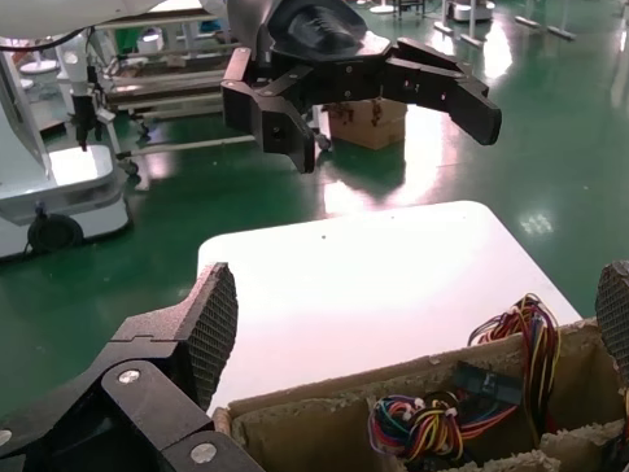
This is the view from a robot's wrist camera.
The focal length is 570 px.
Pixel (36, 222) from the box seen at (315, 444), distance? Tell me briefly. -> I get 7.3 ft.
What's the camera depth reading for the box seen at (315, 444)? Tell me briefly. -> It's roughly 1.3 ft from the lens.
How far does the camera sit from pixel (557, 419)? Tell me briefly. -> It's roughly 1.4 ft from the lens.
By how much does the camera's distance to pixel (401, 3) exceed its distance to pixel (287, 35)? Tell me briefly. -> Roughly 19.1 ft.
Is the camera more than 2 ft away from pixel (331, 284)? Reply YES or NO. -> YES
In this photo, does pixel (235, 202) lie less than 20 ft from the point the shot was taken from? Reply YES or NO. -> YES
